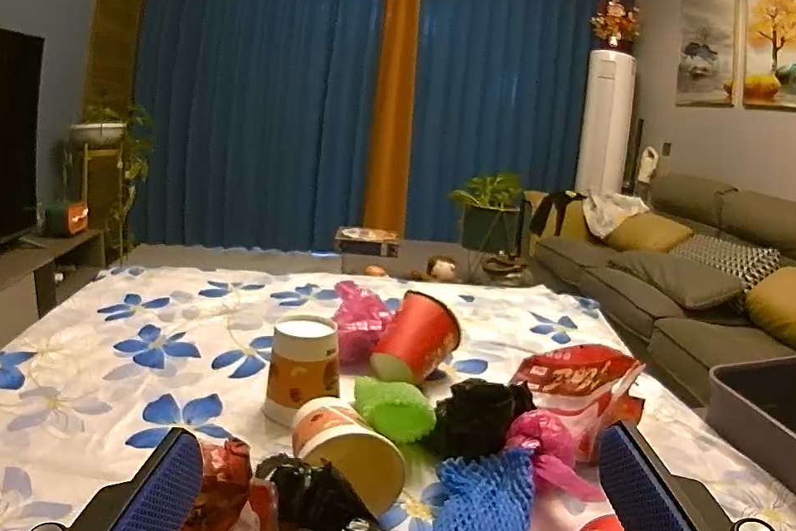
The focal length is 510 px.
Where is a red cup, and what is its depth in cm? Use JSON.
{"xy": [423, 332], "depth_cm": 47.6}
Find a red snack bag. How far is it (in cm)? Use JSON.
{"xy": [584, 385], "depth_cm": 41.8}
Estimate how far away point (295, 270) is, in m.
2.995
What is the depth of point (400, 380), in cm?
46.5
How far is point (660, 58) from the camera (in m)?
2.965
